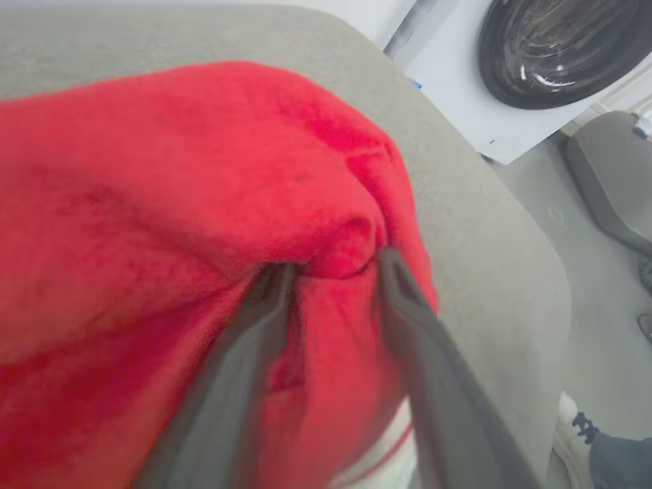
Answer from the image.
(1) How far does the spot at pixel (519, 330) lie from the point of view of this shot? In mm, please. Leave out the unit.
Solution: 276
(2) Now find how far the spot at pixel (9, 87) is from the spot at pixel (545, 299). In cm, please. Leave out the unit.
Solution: 43.5
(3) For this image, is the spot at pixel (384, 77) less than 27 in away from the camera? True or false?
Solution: true
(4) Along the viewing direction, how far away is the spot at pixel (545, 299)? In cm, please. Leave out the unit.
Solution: 32.3
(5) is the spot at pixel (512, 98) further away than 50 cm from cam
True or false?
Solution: true
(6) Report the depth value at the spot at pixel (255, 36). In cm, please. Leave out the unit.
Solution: 29.4
